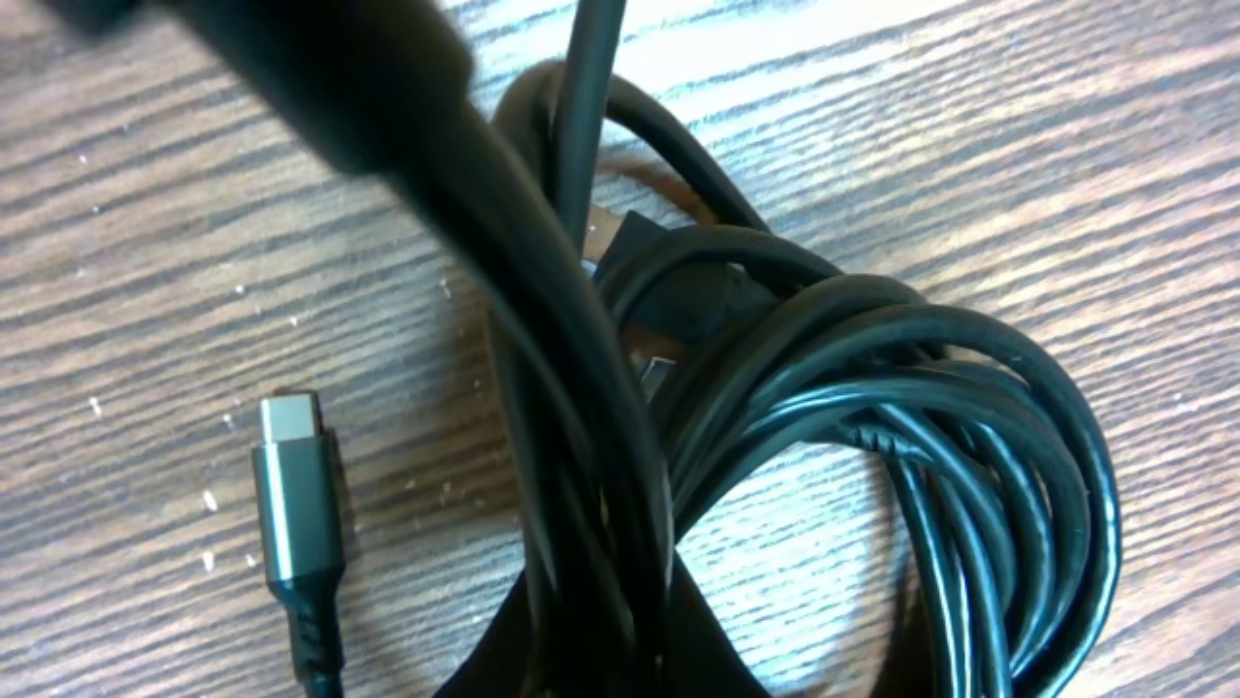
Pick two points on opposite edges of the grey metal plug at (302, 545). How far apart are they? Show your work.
Physical size: about 1.2 cm
Edge pixels: (265, 548), (342, 542)
Apparent size = sqrt((342 - 265)^2 + (548 - 542)^2) = 77 px
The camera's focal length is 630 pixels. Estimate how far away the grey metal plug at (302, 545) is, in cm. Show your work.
Distance = focal length * physical size / apparent size = 630 * 1.2 / 77 = 9.8 cm
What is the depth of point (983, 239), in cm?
10.6
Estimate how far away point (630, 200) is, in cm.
10.0
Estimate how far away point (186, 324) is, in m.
0.099
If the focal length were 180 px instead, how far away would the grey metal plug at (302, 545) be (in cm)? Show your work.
Distance = focal length * physical size / apparent size = 180 * 1.2 / 77 = 2.8 cm
